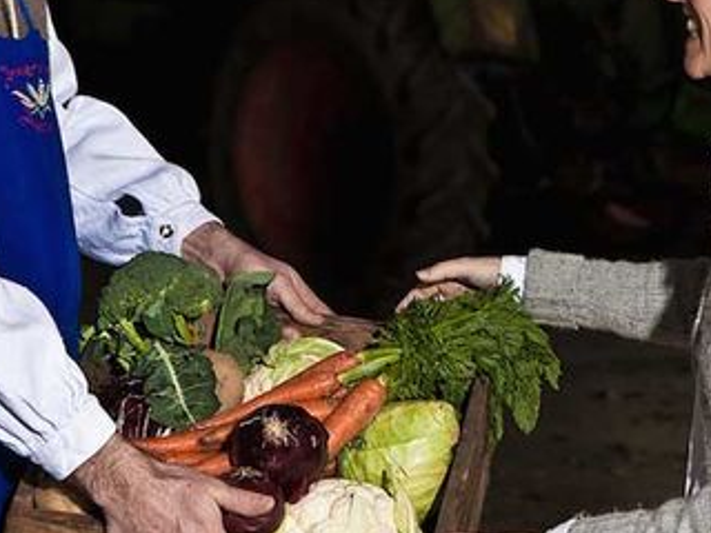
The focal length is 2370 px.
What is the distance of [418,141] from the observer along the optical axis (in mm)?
7653

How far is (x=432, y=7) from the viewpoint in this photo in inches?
304

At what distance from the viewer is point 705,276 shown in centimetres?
284

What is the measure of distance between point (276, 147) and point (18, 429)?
589cm

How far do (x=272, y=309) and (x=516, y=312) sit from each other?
14.6 inches

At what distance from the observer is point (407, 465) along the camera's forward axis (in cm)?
285

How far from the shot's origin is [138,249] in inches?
124

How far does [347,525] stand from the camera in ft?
8.77

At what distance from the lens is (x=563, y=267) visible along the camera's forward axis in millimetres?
3005

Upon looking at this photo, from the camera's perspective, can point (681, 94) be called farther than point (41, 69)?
Yes

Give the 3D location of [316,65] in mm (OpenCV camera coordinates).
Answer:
(-133, -686, 8075)

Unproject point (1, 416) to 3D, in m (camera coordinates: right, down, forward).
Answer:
(-0.37, 0.15, 2.48)

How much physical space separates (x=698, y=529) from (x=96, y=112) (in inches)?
44.9

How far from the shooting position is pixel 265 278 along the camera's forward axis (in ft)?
10.1

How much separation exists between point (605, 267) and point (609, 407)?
4.01m

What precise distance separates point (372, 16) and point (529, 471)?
205 cm

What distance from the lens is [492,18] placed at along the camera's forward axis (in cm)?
780

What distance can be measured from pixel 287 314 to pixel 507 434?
11.8ft

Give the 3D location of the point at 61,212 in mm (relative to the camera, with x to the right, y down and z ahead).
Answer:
(-343, -64, 2786)

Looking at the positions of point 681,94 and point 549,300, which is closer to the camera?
point 549,300
